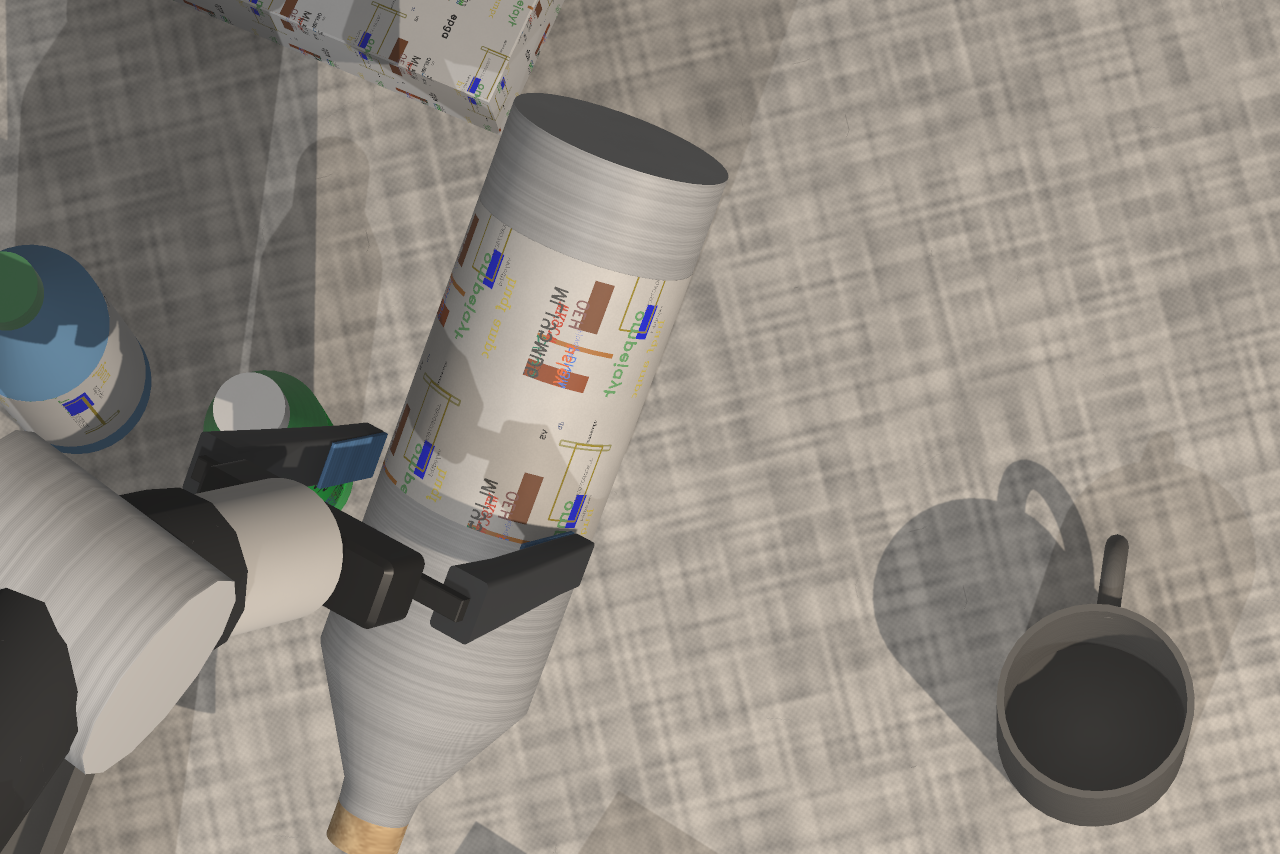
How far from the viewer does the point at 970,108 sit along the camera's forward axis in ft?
6.643

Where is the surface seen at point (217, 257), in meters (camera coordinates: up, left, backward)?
(0.075, 0.187, -2.035)

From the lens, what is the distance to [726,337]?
2.009 meters

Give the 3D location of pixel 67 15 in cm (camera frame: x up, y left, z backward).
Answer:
(18.5, 25.8, -206.6)

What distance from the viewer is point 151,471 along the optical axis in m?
2.015

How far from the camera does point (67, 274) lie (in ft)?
6.247

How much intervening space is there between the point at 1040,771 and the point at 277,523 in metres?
0.453

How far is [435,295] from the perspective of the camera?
6.639 ft

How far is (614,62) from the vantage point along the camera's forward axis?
2042 mm

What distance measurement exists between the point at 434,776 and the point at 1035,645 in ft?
0.880

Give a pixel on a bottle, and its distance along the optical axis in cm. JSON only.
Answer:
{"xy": [513, 431], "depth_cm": 175.8}

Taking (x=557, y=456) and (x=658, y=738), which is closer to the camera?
(x=557, y=456)

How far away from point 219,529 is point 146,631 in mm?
94

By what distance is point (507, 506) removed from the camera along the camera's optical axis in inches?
69.56

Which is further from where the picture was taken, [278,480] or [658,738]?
[658,738]

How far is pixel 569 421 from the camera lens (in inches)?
69.27

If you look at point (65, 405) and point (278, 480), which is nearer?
point (278, 480)

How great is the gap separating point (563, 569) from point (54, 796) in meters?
0.337
